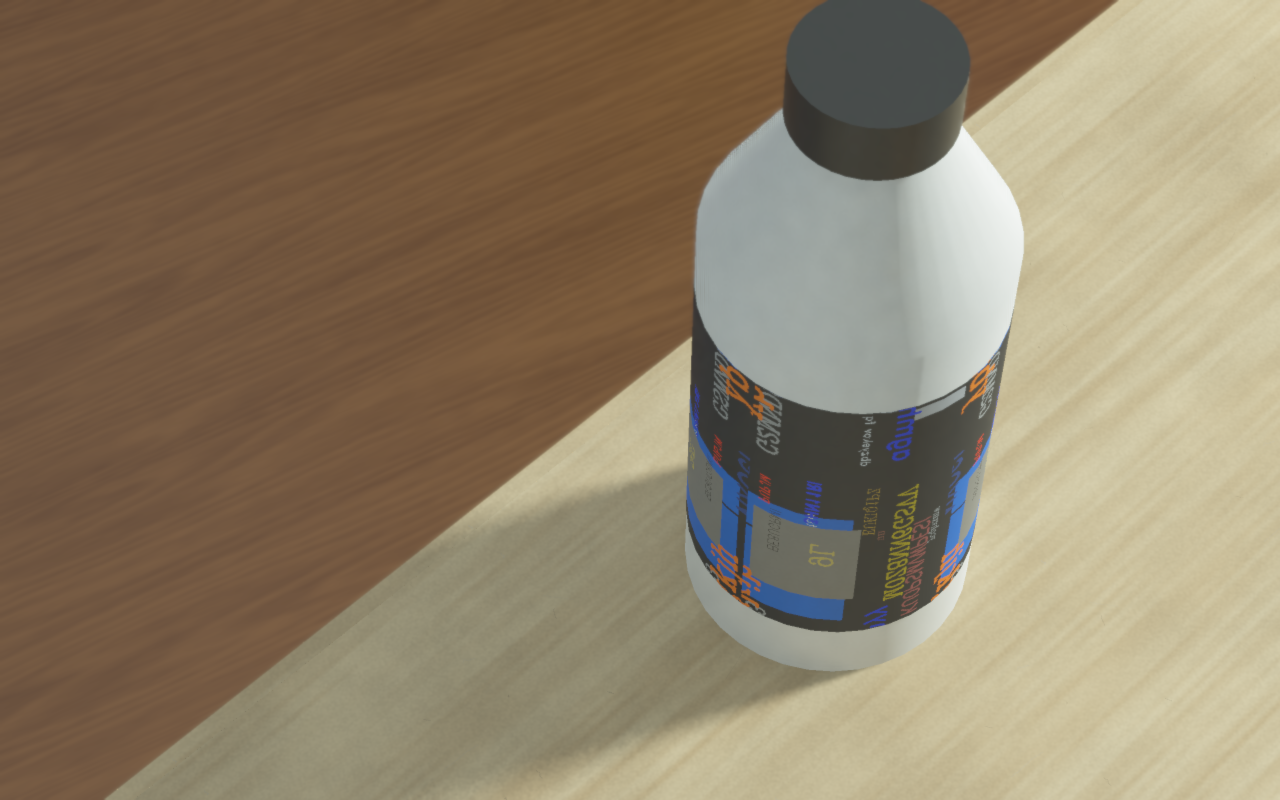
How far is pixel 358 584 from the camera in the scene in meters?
2.06

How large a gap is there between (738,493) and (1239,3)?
8.52 inches

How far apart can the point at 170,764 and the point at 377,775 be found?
0.04 meters

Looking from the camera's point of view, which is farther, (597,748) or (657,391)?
(657,391)

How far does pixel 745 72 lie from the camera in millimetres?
2332

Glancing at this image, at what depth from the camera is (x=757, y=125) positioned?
2301 millimetres

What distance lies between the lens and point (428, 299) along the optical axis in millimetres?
2200

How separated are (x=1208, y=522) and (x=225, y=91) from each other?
5.855 ft

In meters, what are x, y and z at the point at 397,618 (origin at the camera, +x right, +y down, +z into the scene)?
(-0.048, 0.044, 0.593)

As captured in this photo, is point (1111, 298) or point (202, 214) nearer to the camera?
point (1111, 298)

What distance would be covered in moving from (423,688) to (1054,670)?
124 mm

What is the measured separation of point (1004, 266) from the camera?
0.51 metres

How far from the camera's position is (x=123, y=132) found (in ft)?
7.52

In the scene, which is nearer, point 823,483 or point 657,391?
point 823,483

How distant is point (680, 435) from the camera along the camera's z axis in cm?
62.0

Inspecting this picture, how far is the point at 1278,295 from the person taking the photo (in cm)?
64.2

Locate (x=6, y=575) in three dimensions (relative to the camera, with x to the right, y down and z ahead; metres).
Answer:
(-0.438, 0.121, 2.058)

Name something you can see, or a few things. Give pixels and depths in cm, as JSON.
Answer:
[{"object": "bottle", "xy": [848, 346], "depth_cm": 50.2}]
